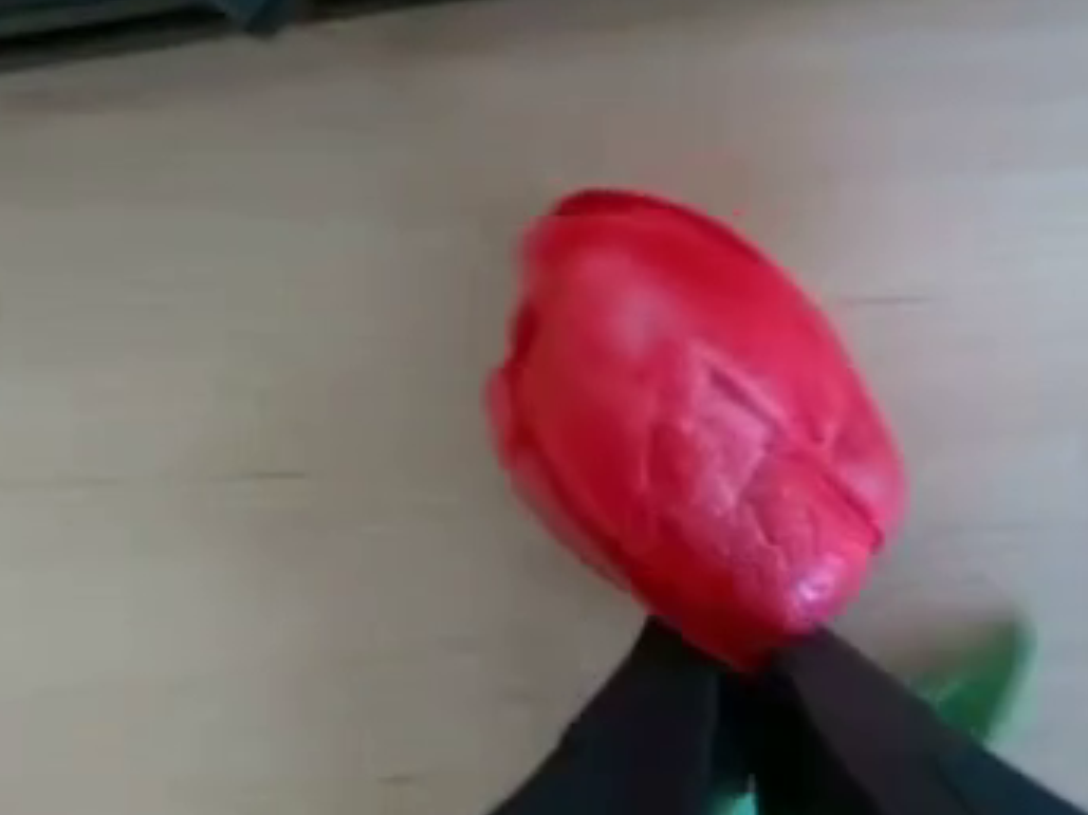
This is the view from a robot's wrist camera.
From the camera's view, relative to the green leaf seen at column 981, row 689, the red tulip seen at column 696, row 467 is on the left.
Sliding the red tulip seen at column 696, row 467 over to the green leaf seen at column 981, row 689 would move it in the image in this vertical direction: down.
